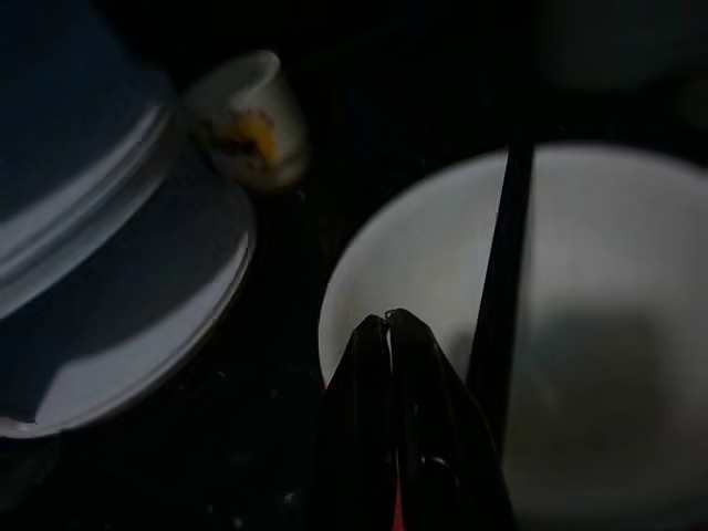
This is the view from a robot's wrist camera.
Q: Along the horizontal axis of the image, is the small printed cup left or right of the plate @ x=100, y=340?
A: Right
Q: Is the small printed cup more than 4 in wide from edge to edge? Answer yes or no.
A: No
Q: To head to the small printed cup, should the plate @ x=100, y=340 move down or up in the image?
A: Up
